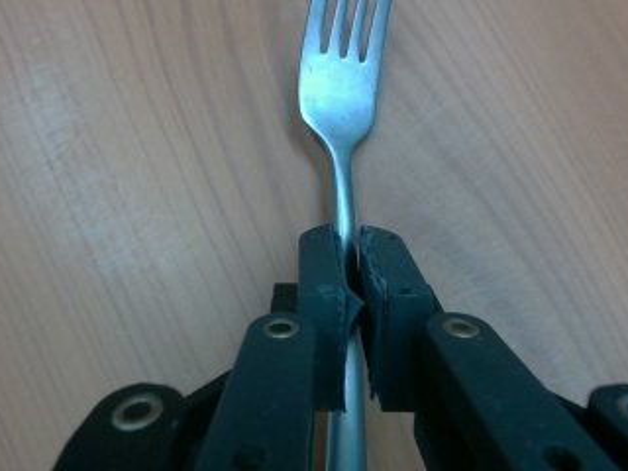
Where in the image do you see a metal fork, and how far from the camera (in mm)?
(340, 93), 122 mm

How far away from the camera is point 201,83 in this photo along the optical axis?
0.126 meters

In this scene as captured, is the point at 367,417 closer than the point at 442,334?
No

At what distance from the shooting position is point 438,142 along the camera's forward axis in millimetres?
125

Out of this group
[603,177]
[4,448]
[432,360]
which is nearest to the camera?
[432,360]

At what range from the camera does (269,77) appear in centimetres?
12.7

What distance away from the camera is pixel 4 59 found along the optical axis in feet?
0.409

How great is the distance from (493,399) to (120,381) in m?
0.092

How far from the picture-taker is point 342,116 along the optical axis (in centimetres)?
12.2

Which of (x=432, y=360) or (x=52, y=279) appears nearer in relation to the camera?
(x=432, y=360)

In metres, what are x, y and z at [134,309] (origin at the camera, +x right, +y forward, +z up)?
(-0.047, 0.112, -0.019)

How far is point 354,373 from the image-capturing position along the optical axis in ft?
0.278

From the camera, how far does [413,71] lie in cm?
13.0

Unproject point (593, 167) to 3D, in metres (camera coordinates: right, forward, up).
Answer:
(0.083, 0.126, 0.020)

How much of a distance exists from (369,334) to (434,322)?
0.014 meters

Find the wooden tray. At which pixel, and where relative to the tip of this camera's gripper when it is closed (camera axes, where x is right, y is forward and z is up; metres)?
[73, 197], offset (-0.075, 0.005, 0.017)

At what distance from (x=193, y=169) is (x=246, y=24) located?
49mm

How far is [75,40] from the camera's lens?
127 mm

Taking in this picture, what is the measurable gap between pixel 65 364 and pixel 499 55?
0.501 feet
